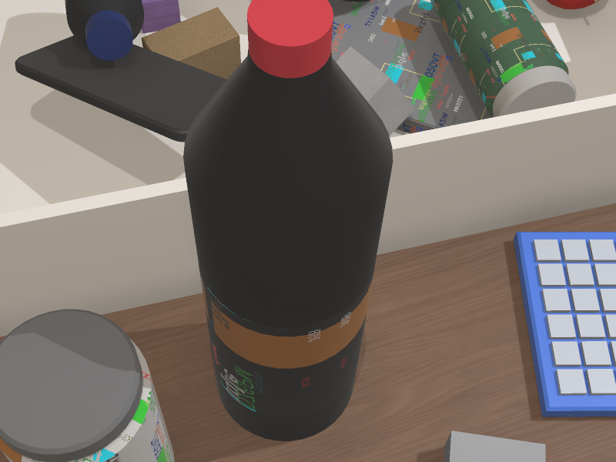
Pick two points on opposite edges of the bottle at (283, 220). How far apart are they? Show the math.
Physical span ≈ 8.1 cm
Edges: (192, 220), (382, 220)
Span in pixels = 382 - 192 = 190 px
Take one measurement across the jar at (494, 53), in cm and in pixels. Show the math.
Physical span ≈ 5.9 cm
Edges: (465, 69), (542, 29)
Span in pixels = √((542 - 465)² + (69 - 29)²) = 87 px
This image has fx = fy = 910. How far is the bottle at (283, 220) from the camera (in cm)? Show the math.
Distance from the camera = focal length · physical span / span in pixels = 910 · 8.1 / 190 = 38.8 cm
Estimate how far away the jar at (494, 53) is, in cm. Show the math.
Distance from the camera = focal length · physical span / span in pixels = 910 · 5.9 / 87 = 61.7 cm
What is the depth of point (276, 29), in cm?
31.2
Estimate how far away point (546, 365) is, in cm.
57.2
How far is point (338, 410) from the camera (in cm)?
55.2
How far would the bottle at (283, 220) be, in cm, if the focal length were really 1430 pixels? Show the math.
Distance from the camera = focal length · physical span / span in pixels = 1430 · 8.1 / 190 = 61.0 cm
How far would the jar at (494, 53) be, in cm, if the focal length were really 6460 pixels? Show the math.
Distance from the camera = focal length · physical span / span in pixels = 6460 · 5.9 / 87 = 438.1 cm
